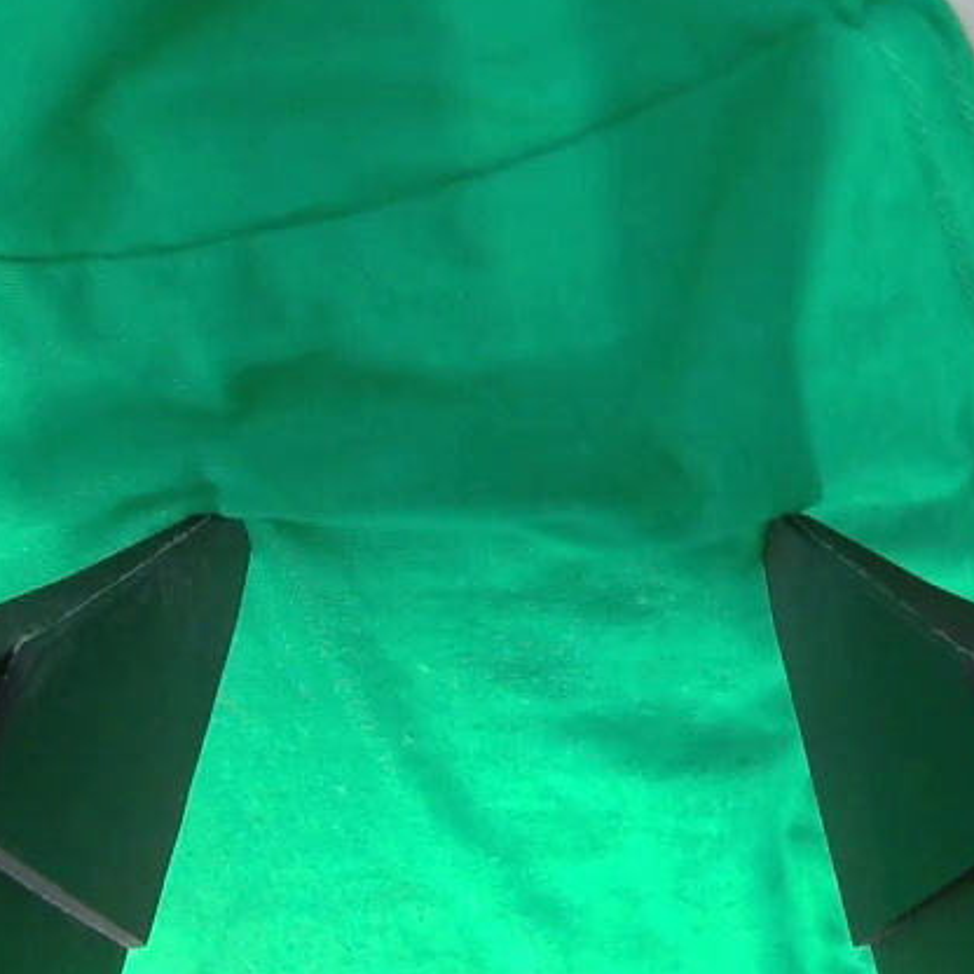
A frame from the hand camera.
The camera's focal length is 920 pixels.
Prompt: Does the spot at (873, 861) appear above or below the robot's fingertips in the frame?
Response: below

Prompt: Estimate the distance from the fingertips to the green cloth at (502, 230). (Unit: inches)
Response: 2

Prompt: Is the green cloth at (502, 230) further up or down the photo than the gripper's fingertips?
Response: up

